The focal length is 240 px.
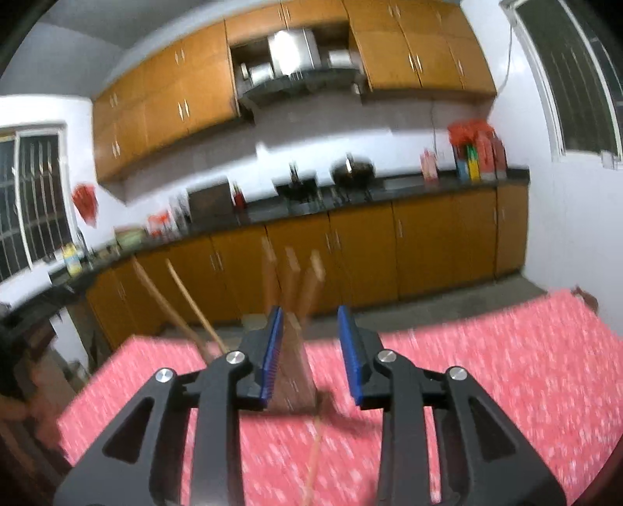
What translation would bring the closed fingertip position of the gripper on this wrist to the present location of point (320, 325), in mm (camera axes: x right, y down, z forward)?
(63, 439, 1417)

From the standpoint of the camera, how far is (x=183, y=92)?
4.247 ft

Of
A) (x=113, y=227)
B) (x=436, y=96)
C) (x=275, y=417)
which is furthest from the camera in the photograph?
(x=113, y=227)

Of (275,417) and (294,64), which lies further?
(294,64)

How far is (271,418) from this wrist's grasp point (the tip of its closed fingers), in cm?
27.3

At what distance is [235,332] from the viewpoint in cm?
161.1

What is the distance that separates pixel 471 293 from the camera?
141.5 cm

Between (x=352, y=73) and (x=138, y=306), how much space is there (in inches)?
89.39

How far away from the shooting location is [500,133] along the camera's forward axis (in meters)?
1.314

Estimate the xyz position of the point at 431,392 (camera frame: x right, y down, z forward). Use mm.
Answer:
(41, 47, 64)

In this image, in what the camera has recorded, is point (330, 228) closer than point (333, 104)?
Yes

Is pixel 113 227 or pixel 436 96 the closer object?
pixel 436 96

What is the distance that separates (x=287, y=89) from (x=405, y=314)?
170.5 centimetres

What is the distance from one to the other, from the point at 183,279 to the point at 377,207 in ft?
4.552

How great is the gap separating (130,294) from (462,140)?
111.17 inches

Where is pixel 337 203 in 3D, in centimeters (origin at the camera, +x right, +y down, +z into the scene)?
(15.6, -29.1, 135.7)

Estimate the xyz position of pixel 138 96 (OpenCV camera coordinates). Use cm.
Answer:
(-145.6, -132.8, 128.8)

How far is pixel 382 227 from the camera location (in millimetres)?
1348

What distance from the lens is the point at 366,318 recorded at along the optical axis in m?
1.493

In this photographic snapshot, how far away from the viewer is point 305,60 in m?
1.266

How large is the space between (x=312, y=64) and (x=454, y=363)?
5.878 ft

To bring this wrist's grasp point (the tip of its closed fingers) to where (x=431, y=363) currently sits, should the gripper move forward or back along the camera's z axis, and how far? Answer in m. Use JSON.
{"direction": "forward", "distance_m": 0.204}

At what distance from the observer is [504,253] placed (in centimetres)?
133.7

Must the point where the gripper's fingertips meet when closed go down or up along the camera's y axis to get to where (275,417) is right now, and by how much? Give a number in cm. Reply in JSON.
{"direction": "down", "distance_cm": 20.9}

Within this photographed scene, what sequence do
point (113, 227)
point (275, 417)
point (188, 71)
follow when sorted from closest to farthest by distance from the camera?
point (275, 417), point (188, 71), point (113, 227)

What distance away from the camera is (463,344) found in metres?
0.348

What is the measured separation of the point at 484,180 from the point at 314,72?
1.371m
